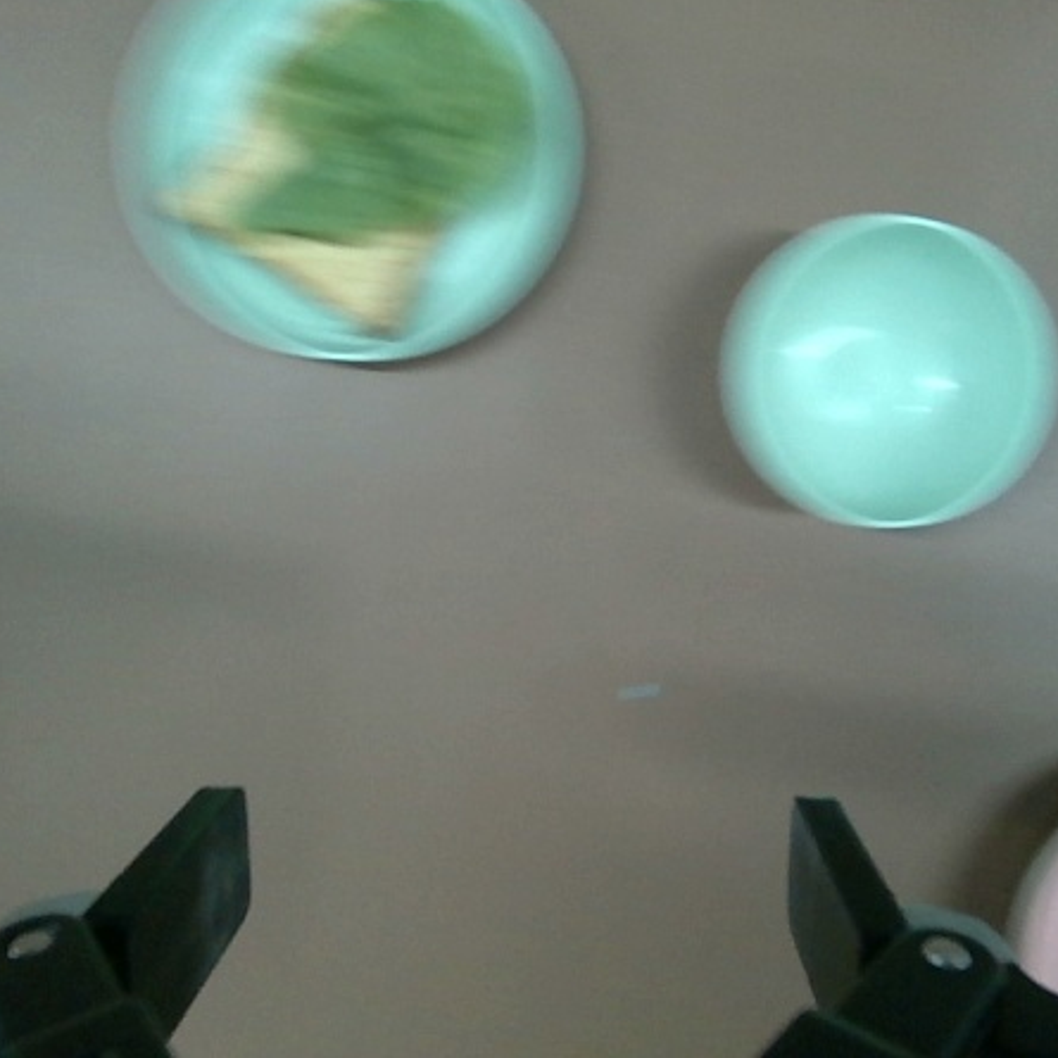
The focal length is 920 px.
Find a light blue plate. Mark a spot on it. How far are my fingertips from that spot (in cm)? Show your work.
Where the fingertips would meet: at (520, 846), depth: about 16.4 cm
Light blue plate: at (229, 17), depth: about 43.7 cm
Forward = object depth - fingertip depth = 43.7 - 16.4 = 27.3 cm
Right of the fingertips: about -15.6 cm
Down from the fingertips: about -29.2 cm
Distance = sqrt(forward^2 + right^2 + down^2) = sqrt(27.3^2 + (-15.6)^2 + (-29.2)^2) = 42.9 cm
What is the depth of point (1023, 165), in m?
0.44
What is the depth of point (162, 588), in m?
0.46
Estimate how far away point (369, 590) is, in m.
0.46
